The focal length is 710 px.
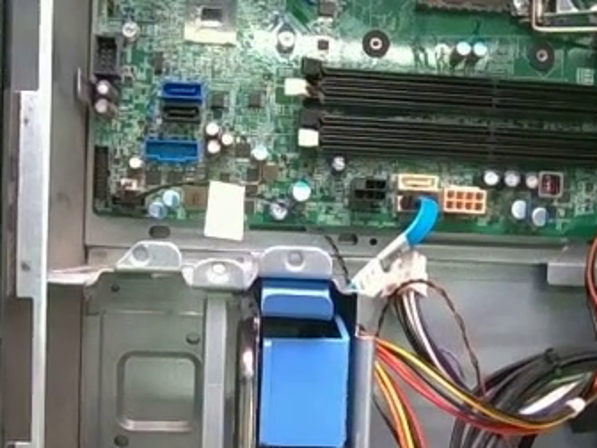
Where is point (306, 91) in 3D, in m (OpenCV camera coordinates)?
(0.003, -0.055, 0.300)

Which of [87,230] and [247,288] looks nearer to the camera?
[247,288]

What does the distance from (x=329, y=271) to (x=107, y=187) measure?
166mm

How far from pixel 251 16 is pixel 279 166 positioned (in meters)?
0.066

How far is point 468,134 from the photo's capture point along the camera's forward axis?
31.6cm

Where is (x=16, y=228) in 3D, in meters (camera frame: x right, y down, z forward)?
(-0.062, 0.001, 0.153)

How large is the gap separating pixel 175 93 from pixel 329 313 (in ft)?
0.559

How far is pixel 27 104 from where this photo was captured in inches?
6.10

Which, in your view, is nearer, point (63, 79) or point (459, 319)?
point (63, 79)

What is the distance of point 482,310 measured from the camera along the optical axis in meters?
0.330

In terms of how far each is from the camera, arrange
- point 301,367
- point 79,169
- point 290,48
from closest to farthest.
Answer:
point 301,367 → point 79,169 → point 290,48

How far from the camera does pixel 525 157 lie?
317mm

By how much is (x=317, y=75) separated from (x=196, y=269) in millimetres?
158

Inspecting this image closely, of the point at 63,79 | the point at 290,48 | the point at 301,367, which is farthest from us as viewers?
the point at 290,48

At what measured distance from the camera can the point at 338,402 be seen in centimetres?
16.9

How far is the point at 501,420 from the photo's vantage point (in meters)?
0.255

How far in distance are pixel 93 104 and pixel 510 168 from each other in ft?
0.608

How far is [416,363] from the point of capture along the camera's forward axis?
257 mm

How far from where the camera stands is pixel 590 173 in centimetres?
32.7

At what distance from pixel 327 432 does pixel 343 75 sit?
18.3 centimetres

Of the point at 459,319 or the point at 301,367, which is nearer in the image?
the point at 301,367

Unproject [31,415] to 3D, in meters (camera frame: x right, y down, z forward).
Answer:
(-0.060, 0.043, 0.154)

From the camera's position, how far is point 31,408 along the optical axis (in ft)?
0.506
